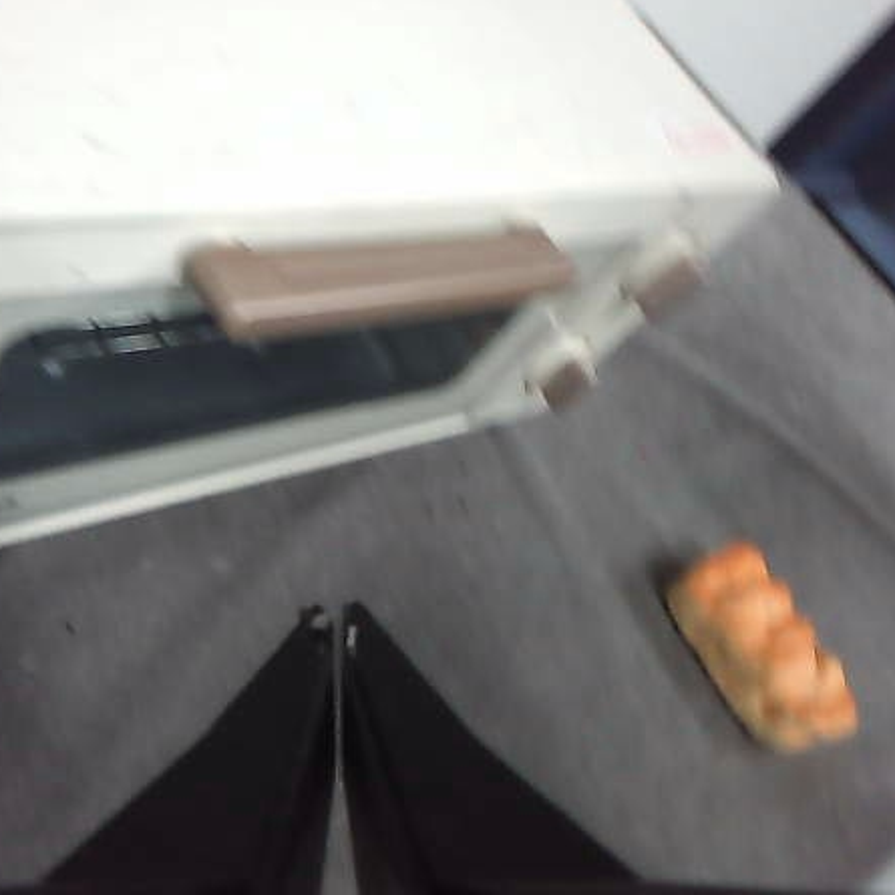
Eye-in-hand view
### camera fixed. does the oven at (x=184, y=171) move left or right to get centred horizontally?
right

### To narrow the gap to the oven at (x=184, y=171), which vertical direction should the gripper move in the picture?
up

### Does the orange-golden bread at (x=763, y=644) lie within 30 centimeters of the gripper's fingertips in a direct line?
no

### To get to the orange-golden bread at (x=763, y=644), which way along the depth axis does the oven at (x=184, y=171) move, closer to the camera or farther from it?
farther

